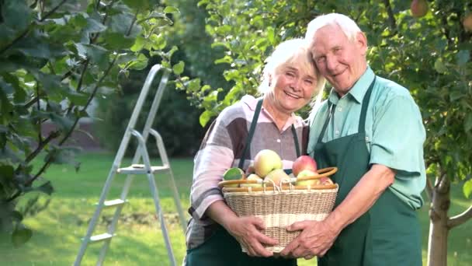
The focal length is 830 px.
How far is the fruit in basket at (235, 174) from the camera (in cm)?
267.2
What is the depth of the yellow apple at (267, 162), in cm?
265.6
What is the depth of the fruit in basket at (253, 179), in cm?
257.2
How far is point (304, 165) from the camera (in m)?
2.652
